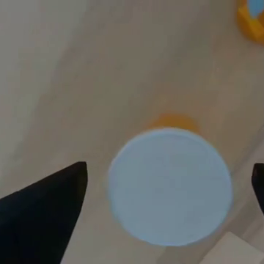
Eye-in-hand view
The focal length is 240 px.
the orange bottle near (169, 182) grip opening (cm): 4.2
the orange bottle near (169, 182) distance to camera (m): 0.080
